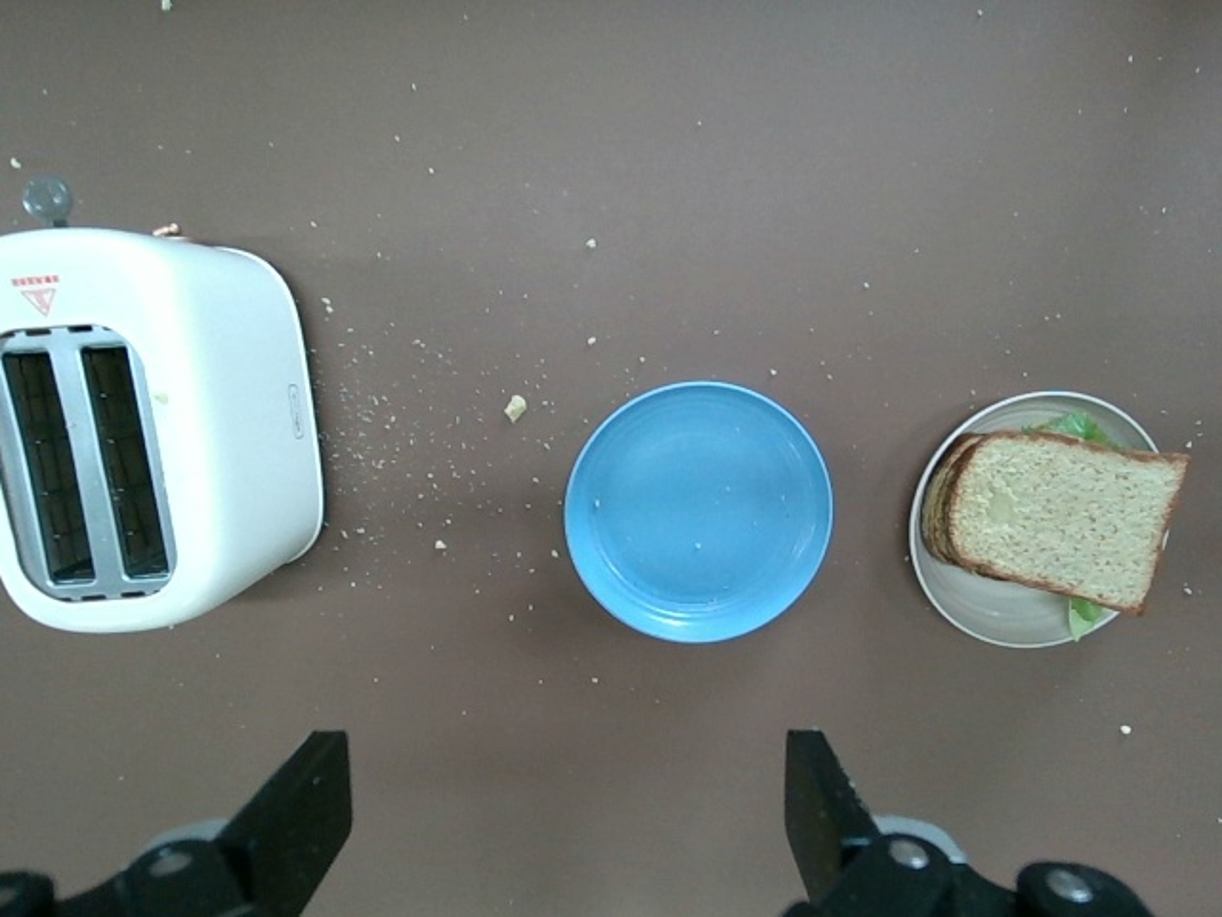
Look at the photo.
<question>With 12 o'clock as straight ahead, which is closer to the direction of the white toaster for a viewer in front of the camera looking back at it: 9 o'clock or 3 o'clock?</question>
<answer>3 o'clock</answer>
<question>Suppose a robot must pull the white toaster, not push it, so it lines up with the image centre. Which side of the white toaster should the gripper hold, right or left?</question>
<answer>right</answer>
